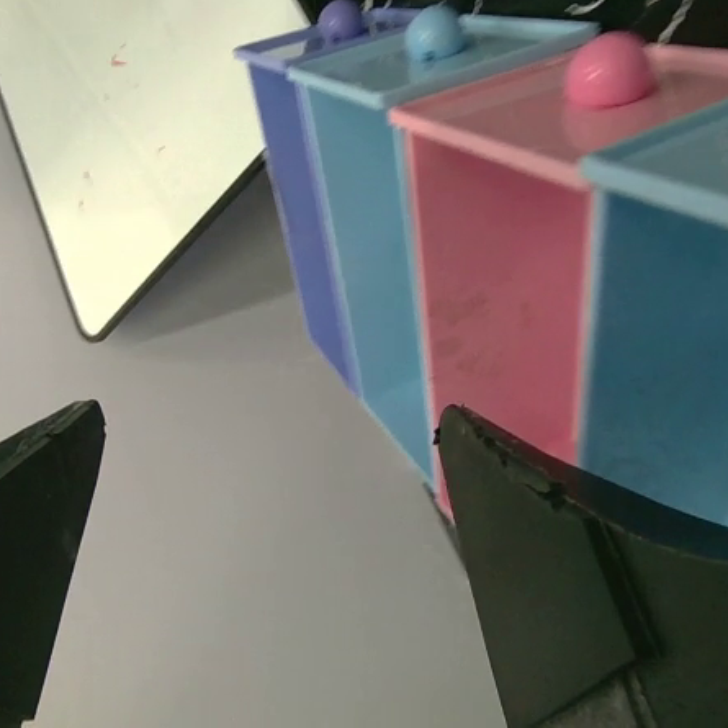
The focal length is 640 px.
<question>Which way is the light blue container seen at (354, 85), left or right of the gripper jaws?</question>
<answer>Right.</answer>
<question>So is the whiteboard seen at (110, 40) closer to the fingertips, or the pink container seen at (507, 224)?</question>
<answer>The pink container.</answer>
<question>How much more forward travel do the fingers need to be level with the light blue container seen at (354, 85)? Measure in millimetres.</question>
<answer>Roughly 106 mm.</answer>
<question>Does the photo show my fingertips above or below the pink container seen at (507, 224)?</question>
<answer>Below.</answer>
